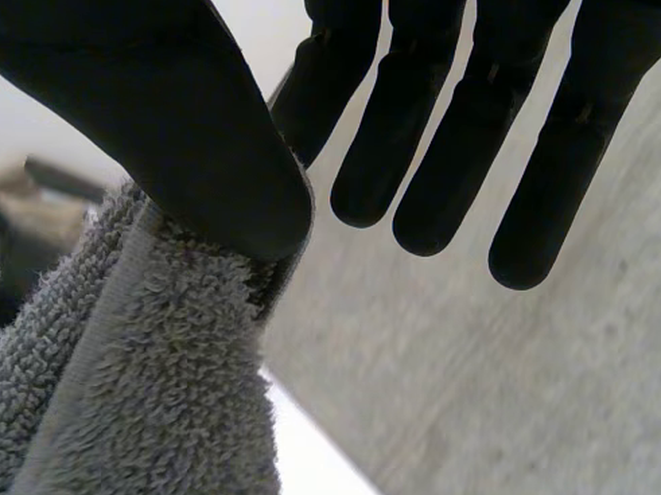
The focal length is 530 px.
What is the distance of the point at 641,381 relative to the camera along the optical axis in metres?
0.576

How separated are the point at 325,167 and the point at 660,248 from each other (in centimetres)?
50.2

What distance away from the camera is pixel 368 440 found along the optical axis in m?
0.733

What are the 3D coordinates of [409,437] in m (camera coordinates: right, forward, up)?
(0.107, 0.702, -0.257)

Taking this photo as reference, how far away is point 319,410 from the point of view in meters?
0.785

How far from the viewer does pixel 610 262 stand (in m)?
0.622

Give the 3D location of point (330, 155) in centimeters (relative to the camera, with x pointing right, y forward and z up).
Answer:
(0.1, 88.1, 15.1)

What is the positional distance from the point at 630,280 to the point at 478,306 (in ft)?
0.606

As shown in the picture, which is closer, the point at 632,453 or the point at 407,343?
the point at 632,453

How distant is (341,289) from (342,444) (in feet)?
0.745

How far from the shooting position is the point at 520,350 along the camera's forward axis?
0.653m

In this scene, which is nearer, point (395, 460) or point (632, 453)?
point (632, 453)

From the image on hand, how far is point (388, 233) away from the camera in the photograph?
792mm

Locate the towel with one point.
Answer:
(131, 448)

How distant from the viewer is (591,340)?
612mm

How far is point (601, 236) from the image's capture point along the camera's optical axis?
2.080 feet

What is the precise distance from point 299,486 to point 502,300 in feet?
1.144
